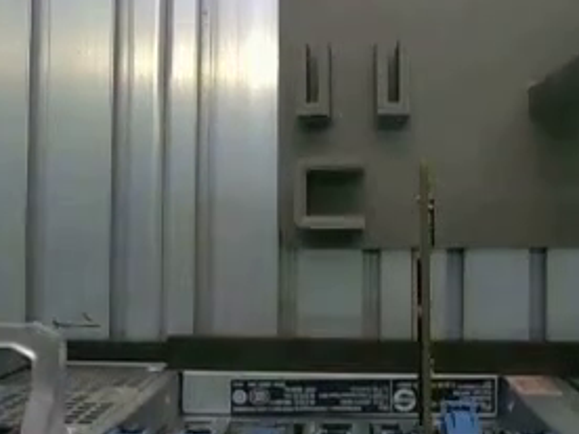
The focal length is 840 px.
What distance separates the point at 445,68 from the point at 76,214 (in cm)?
18.7

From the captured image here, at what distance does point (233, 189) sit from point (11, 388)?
0.427ft

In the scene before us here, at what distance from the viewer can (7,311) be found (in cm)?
40.4

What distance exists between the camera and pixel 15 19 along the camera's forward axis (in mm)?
406

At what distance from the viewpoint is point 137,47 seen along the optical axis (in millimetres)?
402

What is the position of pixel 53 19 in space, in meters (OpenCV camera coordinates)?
(-0.111, -0.094, 0.405)

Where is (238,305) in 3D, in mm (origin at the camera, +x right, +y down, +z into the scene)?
(-23, 41, 396)

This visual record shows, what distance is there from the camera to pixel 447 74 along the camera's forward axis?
0.38 meters

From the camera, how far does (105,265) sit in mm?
401

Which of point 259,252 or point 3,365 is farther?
point 259,252

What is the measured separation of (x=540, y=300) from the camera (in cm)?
38.6

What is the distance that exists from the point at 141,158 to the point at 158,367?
0.10m

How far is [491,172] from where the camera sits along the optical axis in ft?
1.26

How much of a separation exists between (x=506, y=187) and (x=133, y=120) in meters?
0.18

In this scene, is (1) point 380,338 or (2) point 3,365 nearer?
(2) point 3,365

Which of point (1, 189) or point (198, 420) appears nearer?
point (198, 420)

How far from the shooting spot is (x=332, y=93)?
38.7 centimetres
